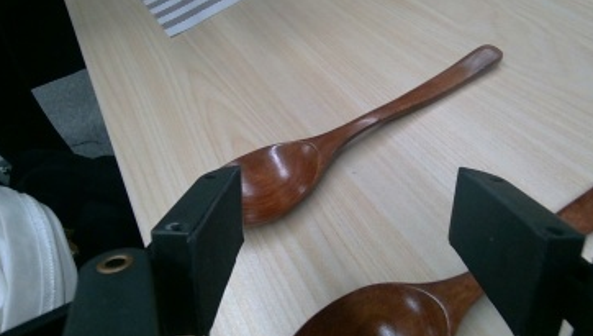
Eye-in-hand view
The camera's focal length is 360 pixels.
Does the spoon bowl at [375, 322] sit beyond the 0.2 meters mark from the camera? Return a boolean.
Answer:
False
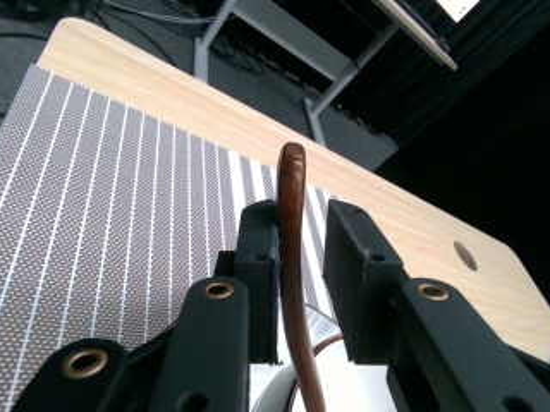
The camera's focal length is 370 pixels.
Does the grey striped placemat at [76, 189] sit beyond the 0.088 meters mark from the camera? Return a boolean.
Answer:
True
